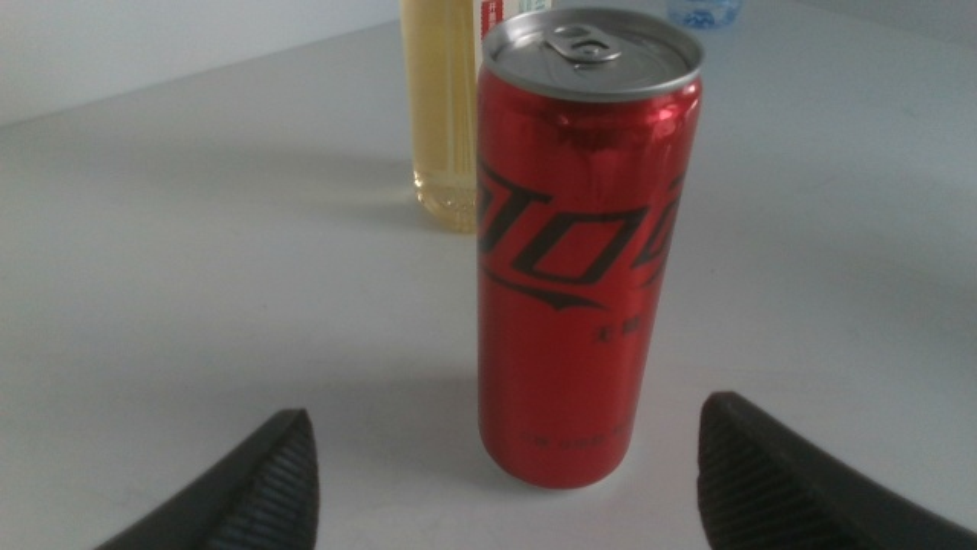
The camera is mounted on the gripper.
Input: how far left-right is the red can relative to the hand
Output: 0.020 meters right, roughly.
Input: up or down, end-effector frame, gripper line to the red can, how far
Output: Moving 0.018 meters up aligns it.
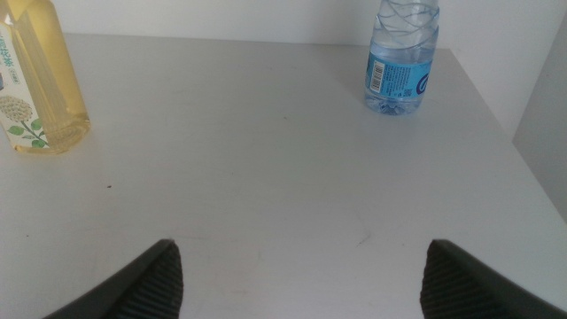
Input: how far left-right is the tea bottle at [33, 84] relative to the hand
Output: 0.217 meters left, roughly.
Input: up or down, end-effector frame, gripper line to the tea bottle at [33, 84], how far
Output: Moving 0.012 meters up aligns it.
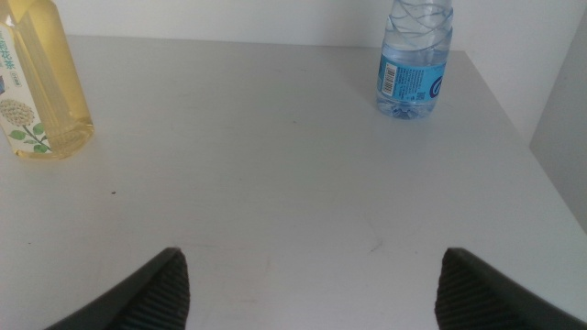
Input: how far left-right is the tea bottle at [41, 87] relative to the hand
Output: 0.215 meters left, roughly.
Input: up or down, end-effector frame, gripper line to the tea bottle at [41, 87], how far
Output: Moving 0.011 meters up aligns it.
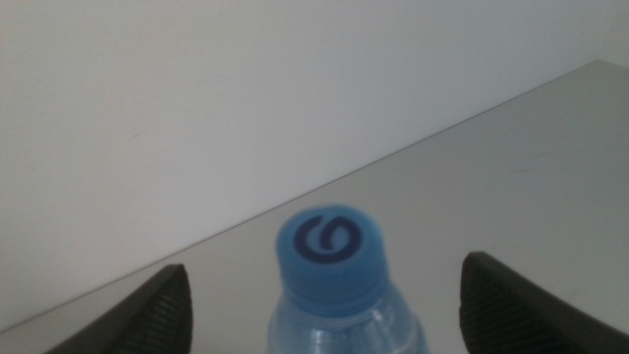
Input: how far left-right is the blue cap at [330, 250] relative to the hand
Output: 0.009 meters right, roughly.
